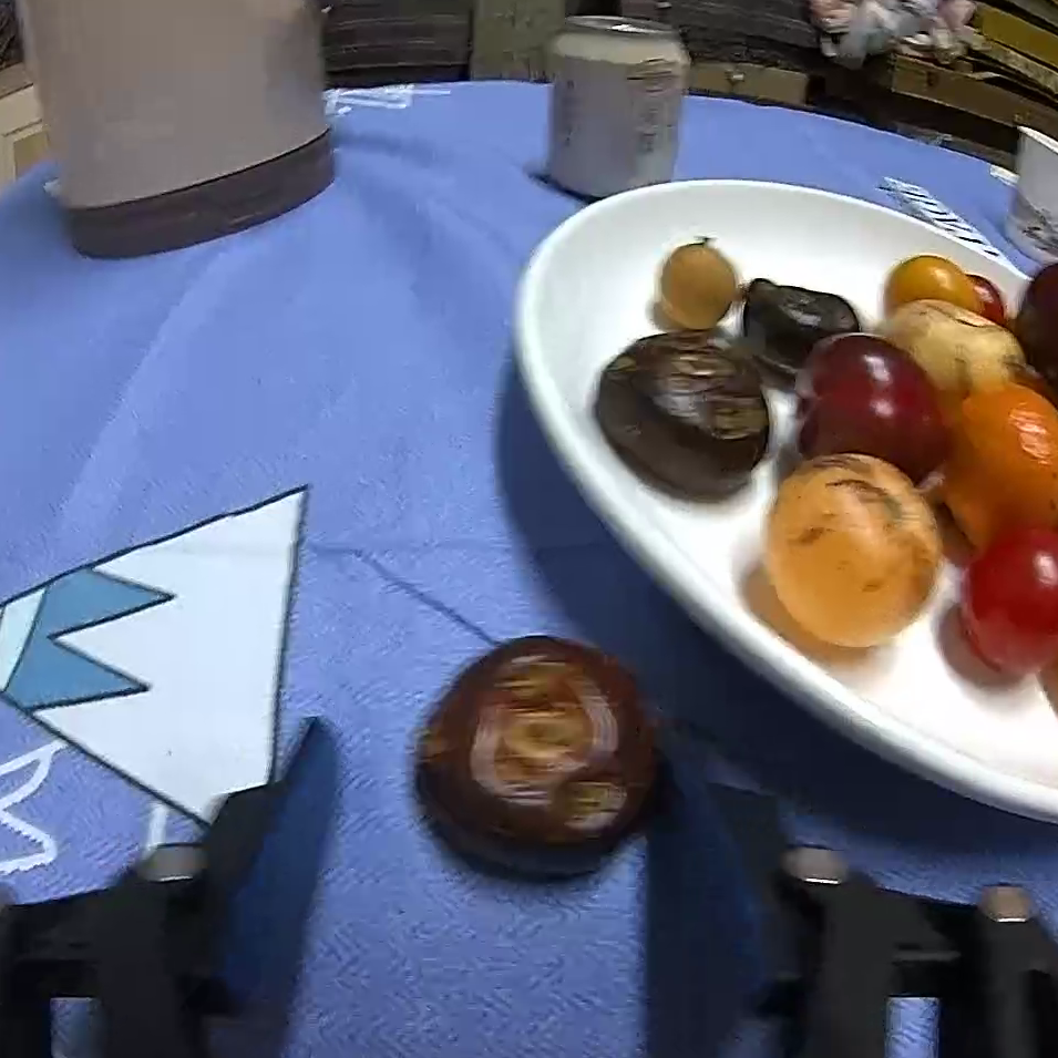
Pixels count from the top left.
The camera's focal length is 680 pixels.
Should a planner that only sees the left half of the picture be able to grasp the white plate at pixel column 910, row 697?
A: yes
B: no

B

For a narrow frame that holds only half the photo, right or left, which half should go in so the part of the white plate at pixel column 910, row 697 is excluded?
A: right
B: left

B

